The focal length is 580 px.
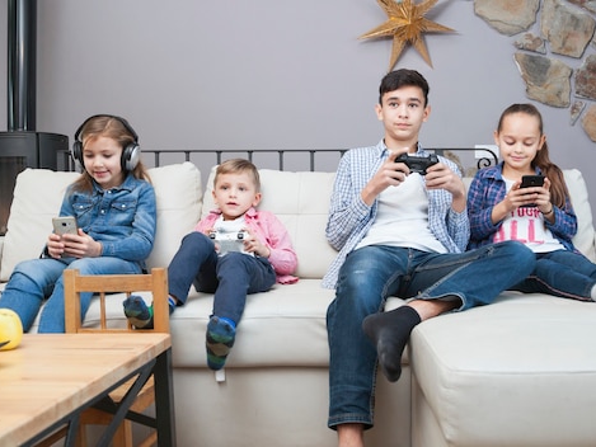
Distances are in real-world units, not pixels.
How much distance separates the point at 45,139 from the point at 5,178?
29 centimetres

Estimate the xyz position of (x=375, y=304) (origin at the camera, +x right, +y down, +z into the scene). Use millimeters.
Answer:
(186, 194, 1387)

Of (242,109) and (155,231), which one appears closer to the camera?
(155,231)

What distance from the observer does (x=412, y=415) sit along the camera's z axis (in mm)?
1466

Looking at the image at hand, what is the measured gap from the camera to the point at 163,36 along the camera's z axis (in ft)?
11.1

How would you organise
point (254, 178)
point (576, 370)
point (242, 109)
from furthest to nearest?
point (242, 109)
point (254, 178)
point (576, 370)

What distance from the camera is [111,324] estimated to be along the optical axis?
158cm

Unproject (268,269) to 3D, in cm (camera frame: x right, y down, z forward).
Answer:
(-9, 14, 180)

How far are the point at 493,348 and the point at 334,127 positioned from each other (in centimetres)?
241

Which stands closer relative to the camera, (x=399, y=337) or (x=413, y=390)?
(x=399, y=337)

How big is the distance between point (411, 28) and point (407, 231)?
5.98 ft

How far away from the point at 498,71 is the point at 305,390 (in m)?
2.38

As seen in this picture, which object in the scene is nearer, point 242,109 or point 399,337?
point 399,337

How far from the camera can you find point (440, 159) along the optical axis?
1937 millimetres

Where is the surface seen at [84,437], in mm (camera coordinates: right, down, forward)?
(-465, 467, 1269)

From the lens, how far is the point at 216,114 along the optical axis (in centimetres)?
337

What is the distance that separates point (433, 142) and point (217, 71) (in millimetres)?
1305

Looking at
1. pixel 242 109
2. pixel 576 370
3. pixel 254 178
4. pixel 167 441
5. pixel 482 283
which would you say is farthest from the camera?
pixel 242 109

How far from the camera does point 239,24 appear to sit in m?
3.34

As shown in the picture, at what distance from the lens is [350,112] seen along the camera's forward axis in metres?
3.29

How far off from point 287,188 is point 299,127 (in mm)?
1285

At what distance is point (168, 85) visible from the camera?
11.1ft

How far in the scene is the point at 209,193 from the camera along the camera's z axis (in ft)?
7.05
